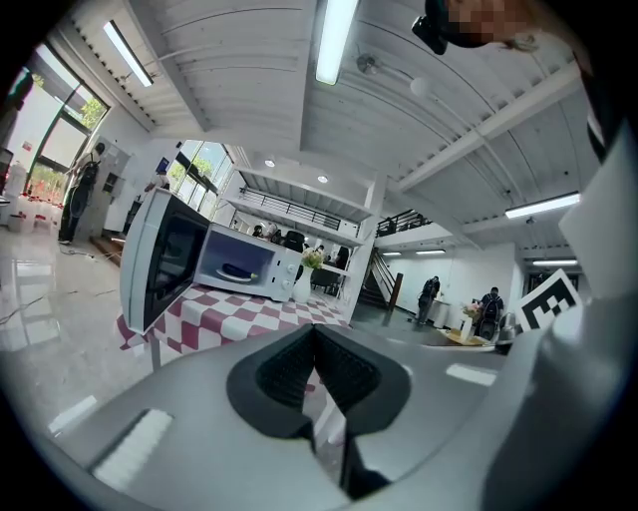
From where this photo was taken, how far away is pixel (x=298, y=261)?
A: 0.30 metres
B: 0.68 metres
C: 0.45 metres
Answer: B
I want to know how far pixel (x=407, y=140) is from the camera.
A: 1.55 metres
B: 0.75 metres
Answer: A
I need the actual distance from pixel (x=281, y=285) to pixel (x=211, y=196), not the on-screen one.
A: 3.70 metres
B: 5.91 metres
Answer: B
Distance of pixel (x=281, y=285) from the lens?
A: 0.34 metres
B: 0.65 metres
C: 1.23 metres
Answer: B
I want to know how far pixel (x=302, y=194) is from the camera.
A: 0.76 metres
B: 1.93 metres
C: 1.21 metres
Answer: B
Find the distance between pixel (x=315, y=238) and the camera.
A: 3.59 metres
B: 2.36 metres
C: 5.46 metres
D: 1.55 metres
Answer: B
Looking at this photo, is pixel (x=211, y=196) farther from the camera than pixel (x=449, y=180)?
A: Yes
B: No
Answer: A
